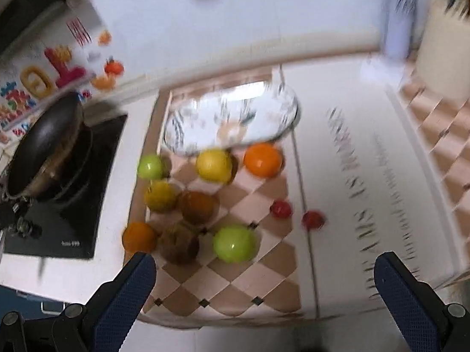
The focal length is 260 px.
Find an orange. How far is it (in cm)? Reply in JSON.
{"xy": [262, 159], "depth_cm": 42.6}
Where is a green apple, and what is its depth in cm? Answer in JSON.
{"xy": [234, 242], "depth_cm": 36.2}
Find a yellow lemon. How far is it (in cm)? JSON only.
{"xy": [213, 165], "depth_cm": 42.9}
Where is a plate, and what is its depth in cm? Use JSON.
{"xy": [250, 113], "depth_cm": 52.5}
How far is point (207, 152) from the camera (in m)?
0.44
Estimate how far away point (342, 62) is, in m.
0.57
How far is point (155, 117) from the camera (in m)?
0.60
